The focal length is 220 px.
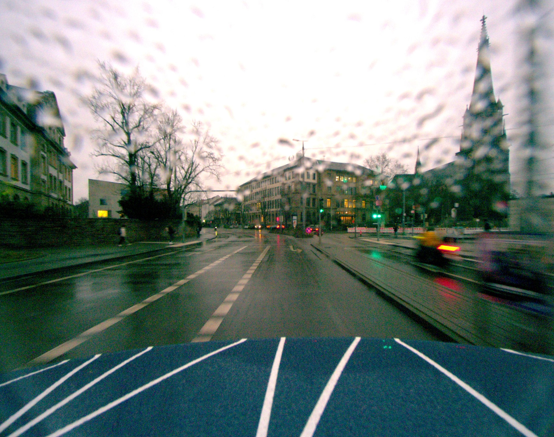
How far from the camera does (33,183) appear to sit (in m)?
32.2

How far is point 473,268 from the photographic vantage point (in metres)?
2.58

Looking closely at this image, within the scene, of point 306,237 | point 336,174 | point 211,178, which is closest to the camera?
point 306,237

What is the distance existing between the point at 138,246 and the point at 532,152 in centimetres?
2261

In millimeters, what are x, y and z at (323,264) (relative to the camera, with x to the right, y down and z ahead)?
(1968, 1941, 9134)

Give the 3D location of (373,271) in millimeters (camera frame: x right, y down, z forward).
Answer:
(3139, 1717, 6991)

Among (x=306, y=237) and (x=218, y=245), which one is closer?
(x=218, y=245)

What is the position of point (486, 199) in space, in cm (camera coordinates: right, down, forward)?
(6741, -612, 6888)

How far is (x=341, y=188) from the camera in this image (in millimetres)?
74159

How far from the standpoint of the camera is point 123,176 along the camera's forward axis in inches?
1120

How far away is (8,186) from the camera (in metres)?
25.9

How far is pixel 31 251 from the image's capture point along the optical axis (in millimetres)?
14998

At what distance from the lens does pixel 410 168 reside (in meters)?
54.7

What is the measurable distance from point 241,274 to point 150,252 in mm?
10270

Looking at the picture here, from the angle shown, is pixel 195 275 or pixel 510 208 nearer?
pixel 195 275

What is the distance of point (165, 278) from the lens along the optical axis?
754 cm

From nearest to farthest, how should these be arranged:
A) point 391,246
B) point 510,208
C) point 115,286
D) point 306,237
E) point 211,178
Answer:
point 115,286 → point 510,208 → point 391,246 → point 306,237 → point 211,178

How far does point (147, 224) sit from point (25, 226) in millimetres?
8629

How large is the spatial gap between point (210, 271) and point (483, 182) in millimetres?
93050

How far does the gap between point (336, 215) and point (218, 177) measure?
3971 cm

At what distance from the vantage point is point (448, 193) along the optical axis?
191ft

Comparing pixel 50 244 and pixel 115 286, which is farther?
pixel 50 244

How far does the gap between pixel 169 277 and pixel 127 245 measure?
44.1 feet
